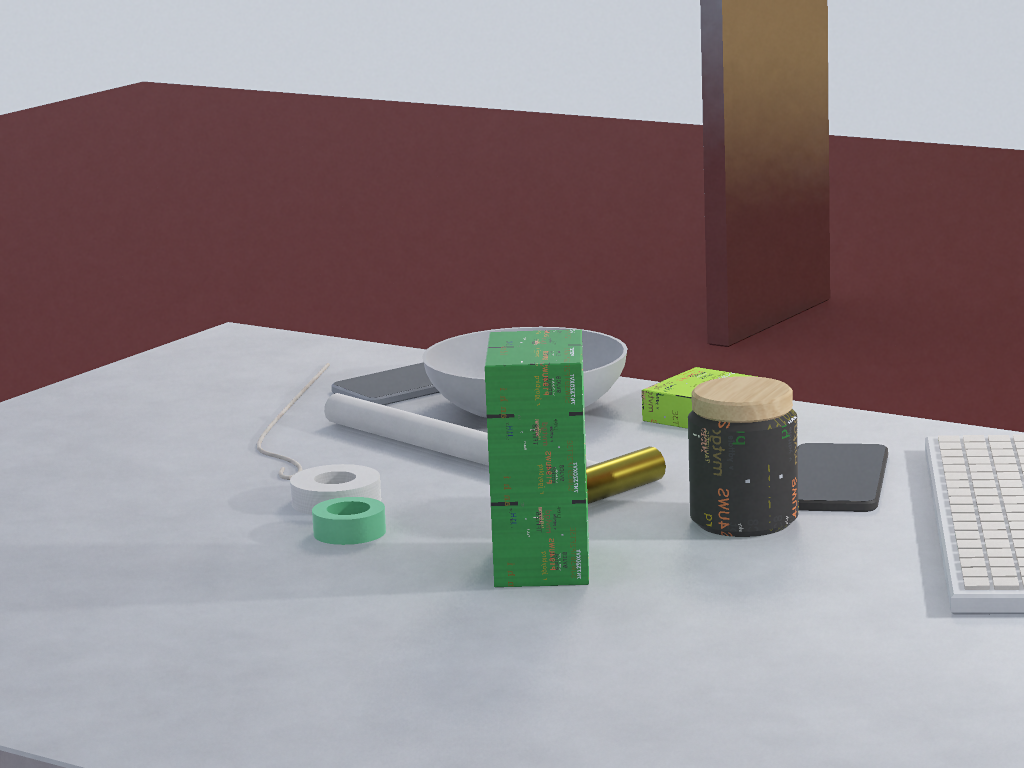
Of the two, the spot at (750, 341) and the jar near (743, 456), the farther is the spot at (750, 341).
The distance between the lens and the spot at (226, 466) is 2.17m.
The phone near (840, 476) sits 2.06m from the camera.
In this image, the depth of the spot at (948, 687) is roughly 1.67m.
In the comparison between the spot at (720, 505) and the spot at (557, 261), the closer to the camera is the spot at (720, 505).
